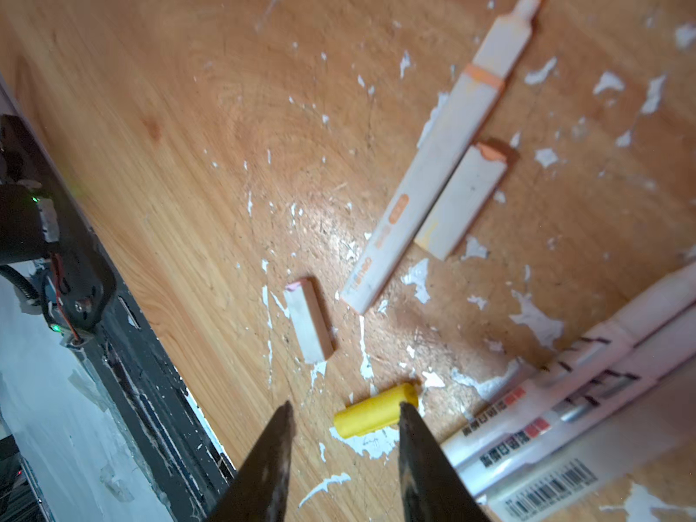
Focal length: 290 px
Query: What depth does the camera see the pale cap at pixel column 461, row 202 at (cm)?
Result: 10.0
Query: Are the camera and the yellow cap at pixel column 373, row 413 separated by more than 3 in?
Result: Yep.
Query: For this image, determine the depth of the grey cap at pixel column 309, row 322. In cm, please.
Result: 14.0
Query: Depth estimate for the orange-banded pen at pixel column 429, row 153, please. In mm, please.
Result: 101
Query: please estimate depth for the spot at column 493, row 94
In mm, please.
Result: 90
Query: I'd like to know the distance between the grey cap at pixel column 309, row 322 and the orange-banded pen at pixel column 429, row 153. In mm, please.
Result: 87
